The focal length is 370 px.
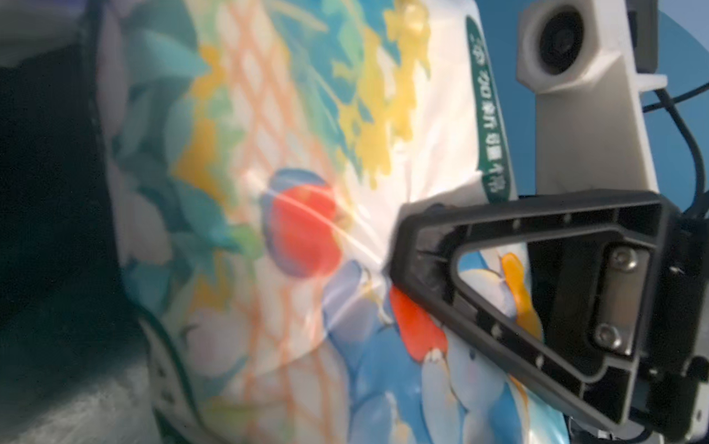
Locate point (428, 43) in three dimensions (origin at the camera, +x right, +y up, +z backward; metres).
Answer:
(0.016, 0.035, -0.076)

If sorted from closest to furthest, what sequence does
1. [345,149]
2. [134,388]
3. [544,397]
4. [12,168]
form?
[345,149] → [544,397] → [12,168] → [134,388]

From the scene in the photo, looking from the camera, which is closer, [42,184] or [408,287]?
[408,287]

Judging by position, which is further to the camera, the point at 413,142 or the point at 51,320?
the point at 51,320

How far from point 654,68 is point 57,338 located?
0.22 metres

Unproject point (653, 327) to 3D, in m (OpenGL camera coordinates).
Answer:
(0.080, -0.027, -0.090)

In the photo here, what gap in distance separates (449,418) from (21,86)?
0.480ft

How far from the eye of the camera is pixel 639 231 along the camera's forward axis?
0.09 meters

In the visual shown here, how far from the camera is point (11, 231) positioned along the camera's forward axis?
0.403 feet

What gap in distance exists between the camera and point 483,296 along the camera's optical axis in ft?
0.27

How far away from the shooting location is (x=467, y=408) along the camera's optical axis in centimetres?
7.3

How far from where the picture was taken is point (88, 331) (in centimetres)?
14.1

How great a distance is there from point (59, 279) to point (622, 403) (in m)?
0.17

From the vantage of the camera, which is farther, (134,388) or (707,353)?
(134,388)

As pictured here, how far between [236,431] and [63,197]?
11.0 cm

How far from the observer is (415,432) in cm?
6.5

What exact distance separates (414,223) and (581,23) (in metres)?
0.10

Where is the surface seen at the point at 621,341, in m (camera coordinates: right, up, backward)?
(0.068, -0.028, -0.086)

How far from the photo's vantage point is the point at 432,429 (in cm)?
6.7

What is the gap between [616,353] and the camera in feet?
0.28

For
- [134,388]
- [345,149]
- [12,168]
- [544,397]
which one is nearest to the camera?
[345,149]

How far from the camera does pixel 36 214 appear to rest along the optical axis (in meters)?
0.13

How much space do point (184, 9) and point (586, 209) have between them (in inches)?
3.57
